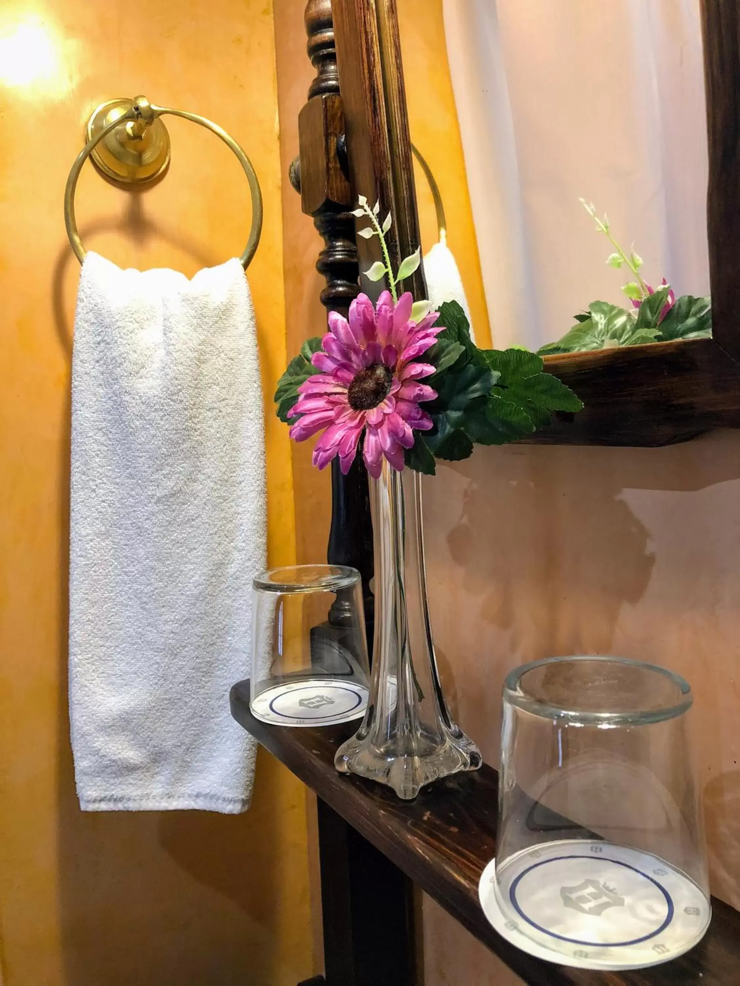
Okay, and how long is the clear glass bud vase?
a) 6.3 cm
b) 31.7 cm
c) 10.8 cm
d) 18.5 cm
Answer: d
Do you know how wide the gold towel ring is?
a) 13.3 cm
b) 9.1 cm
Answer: a
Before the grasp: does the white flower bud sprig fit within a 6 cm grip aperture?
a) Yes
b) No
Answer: a
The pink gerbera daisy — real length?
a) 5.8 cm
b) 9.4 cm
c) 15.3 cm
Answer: b
